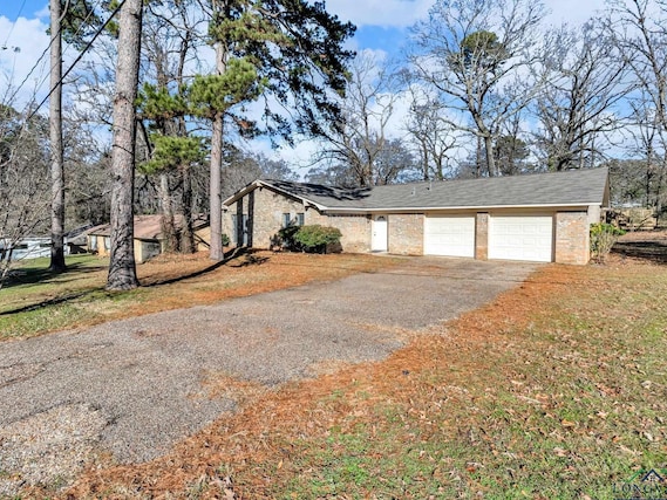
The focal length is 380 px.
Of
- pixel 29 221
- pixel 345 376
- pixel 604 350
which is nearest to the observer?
pixel 345 376

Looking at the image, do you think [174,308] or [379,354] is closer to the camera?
[379,354]

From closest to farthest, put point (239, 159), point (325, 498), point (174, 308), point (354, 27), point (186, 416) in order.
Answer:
1. point (325, 498)
2. point (186, 416)
3. point (174, 308)
4. point (354, 27)
5. point (239, 159)

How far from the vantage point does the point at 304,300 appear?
27.3 feet

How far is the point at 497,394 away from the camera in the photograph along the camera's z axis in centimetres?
384

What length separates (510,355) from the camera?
4.91 metres

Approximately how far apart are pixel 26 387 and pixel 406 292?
731 centimetres

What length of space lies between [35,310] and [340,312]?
5804 millimetres

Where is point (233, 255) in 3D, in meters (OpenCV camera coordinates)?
(-4.61, 0.27, 17.48)

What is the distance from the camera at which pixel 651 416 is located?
3.41m

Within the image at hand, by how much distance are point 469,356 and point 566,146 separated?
27847 mm

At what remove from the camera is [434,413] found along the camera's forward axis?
3.44 meters

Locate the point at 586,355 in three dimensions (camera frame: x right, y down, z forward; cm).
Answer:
(314, 131, 490)

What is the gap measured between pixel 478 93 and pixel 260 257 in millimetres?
18763

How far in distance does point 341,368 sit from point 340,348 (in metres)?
0.70

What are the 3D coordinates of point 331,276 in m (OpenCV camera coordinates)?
(-0.09, 0.82, 11.73)

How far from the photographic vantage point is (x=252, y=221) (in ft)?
69.8

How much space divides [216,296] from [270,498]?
670 cm

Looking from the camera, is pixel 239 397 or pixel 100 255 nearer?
pixel 239 397

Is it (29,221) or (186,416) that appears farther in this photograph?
(29,221)

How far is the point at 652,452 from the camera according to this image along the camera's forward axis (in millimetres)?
2896

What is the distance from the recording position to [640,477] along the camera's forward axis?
8.67 feet

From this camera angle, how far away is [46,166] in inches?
339
